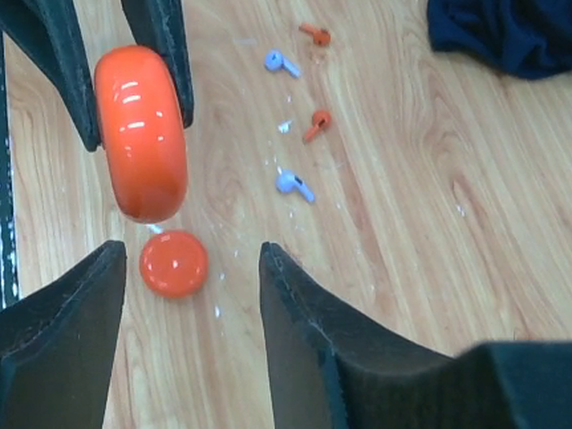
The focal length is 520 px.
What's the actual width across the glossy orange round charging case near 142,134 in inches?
0.8 in
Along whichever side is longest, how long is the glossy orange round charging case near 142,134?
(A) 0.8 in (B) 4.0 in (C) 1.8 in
C
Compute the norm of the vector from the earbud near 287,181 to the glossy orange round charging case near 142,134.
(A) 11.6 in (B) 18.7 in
A
